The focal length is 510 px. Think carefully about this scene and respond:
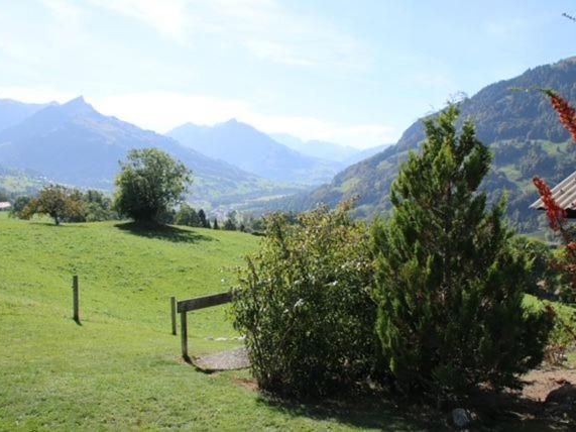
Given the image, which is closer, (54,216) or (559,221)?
(559,221)

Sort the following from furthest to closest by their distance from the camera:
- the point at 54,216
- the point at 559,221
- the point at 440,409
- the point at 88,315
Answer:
1. the point at 54,216
2. the point at 88,315
3. the point at 440,409
4. the point at 559,221

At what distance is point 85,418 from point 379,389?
623 cm

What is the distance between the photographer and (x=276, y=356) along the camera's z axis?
11041 millimetres

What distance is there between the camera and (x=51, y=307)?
22437 mm

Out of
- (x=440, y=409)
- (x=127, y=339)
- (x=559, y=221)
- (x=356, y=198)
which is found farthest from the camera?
(x=127, y=339)

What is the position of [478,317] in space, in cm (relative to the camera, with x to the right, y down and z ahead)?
(344, 183, 915)

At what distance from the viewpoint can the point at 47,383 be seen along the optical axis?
10572 mm

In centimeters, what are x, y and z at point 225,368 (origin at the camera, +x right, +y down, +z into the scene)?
(-156, 381, 1284)

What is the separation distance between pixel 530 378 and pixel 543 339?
4321 millimetres

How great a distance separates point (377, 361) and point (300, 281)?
93.1 inches

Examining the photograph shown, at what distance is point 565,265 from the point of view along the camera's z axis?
813cm

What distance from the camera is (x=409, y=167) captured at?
1027cm

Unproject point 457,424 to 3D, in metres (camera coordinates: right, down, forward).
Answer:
(3.02, 3.71, 9.06)

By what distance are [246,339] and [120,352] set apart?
182 inches

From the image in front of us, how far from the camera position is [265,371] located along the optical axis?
36.6 feet

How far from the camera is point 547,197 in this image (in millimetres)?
8357

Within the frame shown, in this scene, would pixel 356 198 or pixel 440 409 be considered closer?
pixel 440 409

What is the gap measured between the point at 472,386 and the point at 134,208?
59.7 metres

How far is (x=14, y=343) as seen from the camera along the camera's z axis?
14.5m

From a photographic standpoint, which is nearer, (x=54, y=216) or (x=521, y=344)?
(x=521, y=344)

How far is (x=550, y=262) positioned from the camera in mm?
8502

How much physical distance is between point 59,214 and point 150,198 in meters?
11.8
